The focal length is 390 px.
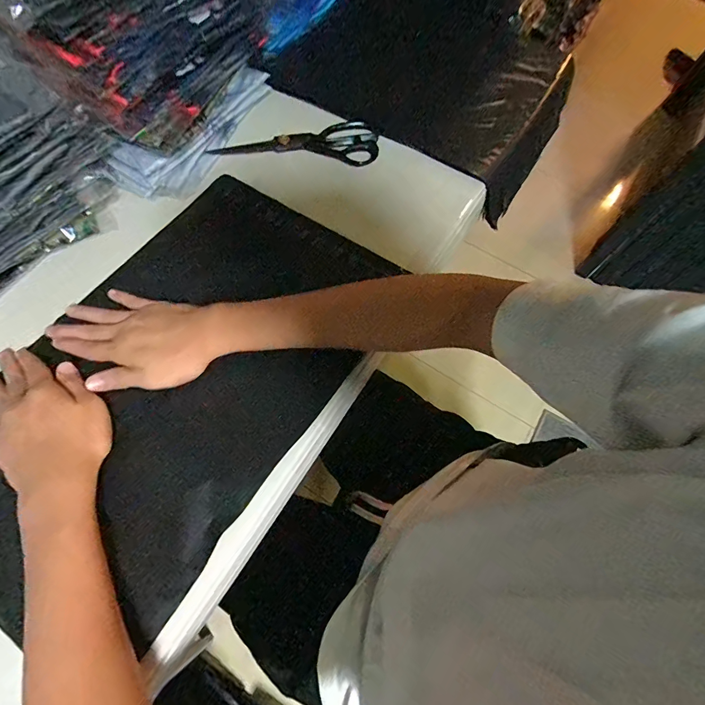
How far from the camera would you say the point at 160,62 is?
437 mm

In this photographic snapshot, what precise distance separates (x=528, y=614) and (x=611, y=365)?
0.571 ft

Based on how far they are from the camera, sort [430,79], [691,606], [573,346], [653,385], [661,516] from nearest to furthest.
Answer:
[691,606]
[661,516]
[653,385]
[573,346]
[430,79]

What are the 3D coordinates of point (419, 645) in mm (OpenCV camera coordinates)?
(58, 255, 342)

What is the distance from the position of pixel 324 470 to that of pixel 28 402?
0.401 m

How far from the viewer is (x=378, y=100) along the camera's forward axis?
43.82 inches

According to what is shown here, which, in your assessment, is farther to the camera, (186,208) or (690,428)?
(186,208)

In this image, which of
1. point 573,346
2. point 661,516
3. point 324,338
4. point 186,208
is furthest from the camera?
point 186,208

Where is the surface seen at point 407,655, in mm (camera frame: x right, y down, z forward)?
(49, 272, 352)

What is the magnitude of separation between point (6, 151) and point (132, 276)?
0.161 metres

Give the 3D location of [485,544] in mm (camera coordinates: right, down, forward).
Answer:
(110, 158, 324)

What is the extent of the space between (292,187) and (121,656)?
0.518 m

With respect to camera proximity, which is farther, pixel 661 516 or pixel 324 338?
pixel 324 338

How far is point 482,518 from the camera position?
33.8cm

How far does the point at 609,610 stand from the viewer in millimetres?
216

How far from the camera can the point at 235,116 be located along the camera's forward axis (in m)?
0.544

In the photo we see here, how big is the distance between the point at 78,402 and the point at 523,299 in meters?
0.393

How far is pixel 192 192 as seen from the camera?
51.9 cm

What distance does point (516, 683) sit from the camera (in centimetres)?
24.4

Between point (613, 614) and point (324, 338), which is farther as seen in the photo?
point (324, 338)

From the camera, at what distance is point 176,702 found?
73.4 cm

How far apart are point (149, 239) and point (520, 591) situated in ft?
1.767

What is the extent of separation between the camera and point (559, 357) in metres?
0.280
